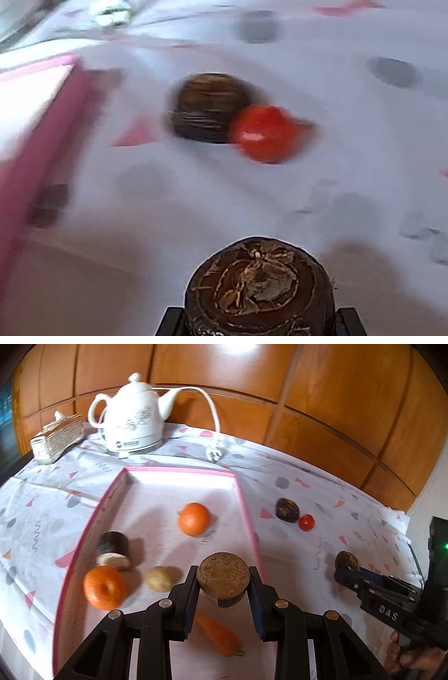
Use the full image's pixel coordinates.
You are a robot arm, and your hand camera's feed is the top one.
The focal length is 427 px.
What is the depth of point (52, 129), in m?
0.225
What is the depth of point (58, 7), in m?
0.417
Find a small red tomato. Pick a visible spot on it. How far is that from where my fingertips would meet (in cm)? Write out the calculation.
Where the fingertips would meet: at (261, 322), depth ~ 12.9 cm
Small red tomato: at (266, 134), depth ~ 19.8 cm
Ahead = object depth - fingertip depth = 19.8 - 12.9 = 6.9 cm
Right of the fingertips ~ 0.3 cm
Down from the fingertips ~ -7.0 cm
Straight-line distance = sqrt(ahead**2 + right**2 + down**2) = sqrt(6.9**2 + 0.3**2 + (-7.0)**2) = 9.8 cm
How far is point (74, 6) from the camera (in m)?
0.406
